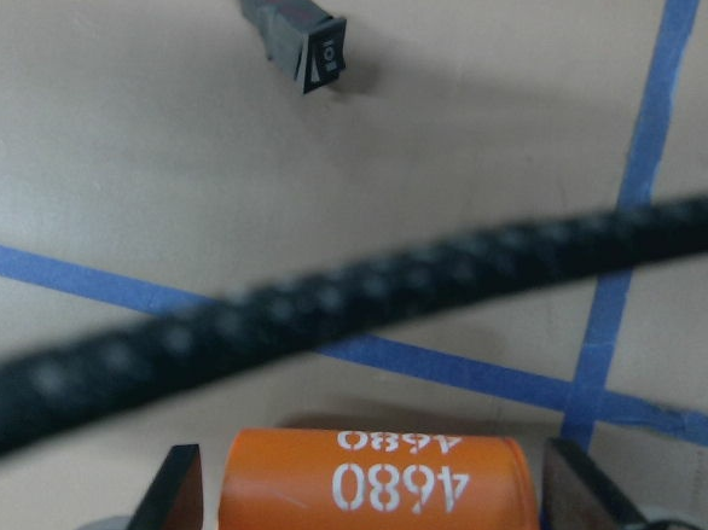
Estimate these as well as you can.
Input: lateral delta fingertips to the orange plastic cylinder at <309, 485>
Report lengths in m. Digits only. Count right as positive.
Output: -0.016
